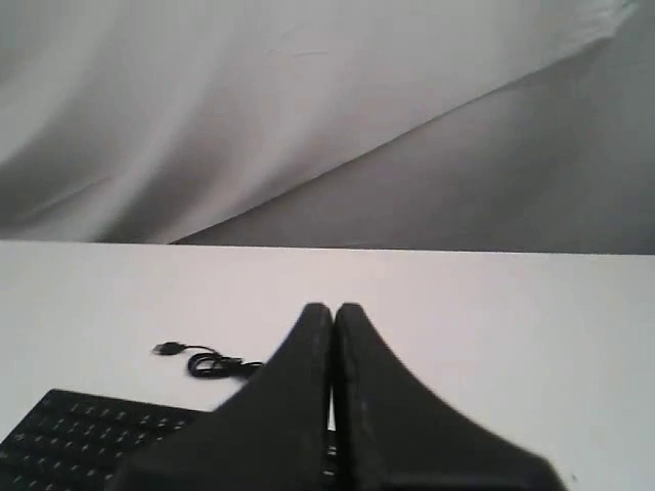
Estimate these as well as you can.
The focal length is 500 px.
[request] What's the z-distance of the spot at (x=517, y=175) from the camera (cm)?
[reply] Depth: 82.8 centimeters.
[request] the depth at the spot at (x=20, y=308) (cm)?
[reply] Approximately 72.8 centimeters.
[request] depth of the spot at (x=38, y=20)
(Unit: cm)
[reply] It's 85.2 centimeters away.
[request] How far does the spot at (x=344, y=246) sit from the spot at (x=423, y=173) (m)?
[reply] It's about 0.218 meters.
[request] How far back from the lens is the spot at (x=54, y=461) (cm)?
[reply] Its depth is about 44.9 centimeters.
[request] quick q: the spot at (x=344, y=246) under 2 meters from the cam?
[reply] Yes.
